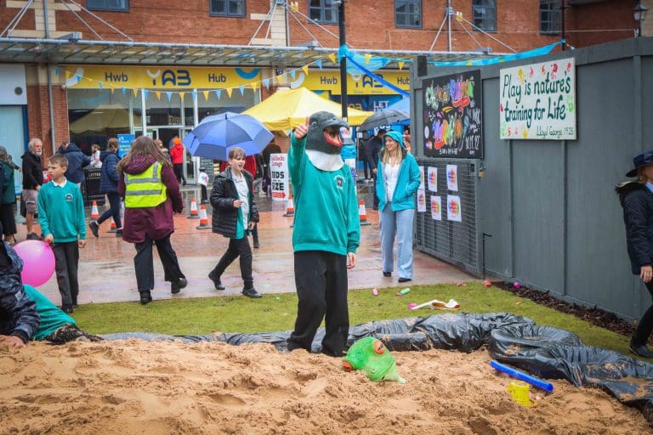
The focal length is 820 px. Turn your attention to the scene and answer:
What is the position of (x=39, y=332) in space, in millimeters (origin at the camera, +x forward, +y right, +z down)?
(6301, -2209, 887)

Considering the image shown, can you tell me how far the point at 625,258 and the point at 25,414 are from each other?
20.4ft

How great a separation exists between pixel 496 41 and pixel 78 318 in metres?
31.4

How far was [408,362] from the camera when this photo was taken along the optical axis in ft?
22.4

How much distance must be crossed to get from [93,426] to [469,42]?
113 feet

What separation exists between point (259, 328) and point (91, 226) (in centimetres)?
853

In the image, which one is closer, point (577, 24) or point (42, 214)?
point (42, 214)

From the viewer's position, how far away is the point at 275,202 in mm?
23734

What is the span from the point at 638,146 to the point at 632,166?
0.76 ft

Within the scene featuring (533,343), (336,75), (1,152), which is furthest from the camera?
(336,75)

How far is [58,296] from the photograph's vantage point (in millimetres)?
10633

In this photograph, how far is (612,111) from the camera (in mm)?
8594

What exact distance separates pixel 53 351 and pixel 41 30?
83.9 feet

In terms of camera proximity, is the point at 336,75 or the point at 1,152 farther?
the point at 336,75

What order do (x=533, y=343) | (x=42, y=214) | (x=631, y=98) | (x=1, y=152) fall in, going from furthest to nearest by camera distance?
1. (x=1, y=152)
2. (x=42, y=214)
3. (x=631, y=98)
4. (x=533, y=343)

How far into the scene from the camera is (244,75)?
109 feet

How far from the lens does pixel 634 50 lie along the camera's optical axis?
8.18 meters

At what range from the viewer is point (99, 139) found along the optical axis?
30766mm

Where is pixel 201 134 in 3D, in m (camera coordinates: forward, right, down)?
(16.28, -2.49, -1.65)

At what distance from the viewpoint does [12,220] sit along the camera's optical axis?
1520cm

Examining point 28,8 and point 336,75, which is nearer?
point 28,8

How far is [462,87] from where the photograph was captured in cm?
1184

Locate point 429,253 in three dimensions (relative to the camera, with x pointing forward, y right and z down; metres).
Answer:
(13.41, 1.69, 0.59)
